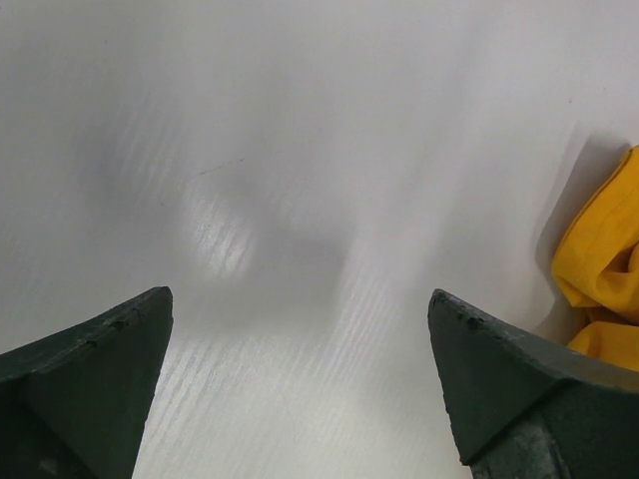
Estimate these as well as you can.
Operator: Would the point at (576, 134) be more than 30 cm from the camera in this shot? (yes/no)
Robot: no
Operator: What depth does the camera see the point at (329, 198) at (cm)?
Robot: 20.4 cm
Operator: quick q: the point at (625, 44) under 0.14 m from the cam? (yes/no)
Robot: no
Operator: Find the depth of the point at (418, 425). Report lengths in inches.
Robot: 9.4 in
